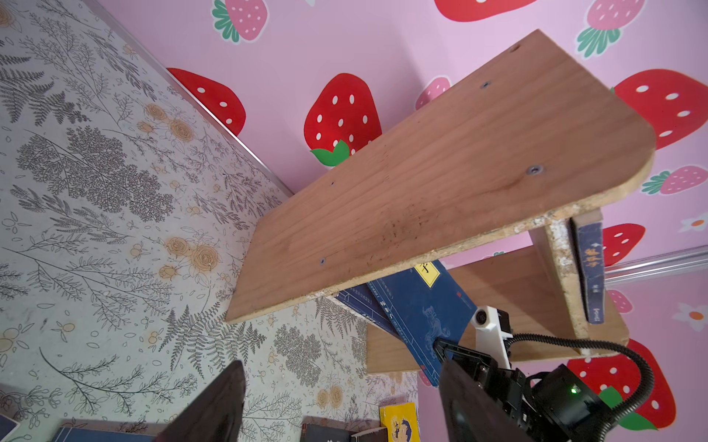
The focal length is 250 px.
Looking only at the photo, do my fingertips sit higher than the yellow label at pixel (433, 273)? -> No.
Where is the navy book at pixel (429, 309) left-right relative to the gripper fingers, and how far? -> Right 0.115 metres.
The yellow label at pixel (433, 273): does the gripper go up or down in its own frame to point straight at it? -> Down.
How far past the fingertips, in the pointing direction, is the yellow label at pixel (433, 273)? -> 0.227 metres.
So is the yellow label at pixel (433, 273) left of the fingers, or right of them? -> Right.
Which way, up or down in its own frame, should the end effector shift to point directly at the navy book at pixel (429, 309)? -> Down.
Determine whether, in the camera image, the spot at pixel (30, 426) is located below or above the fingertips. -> Below.
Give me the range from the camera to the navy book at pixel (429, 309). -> 0.341 metres.
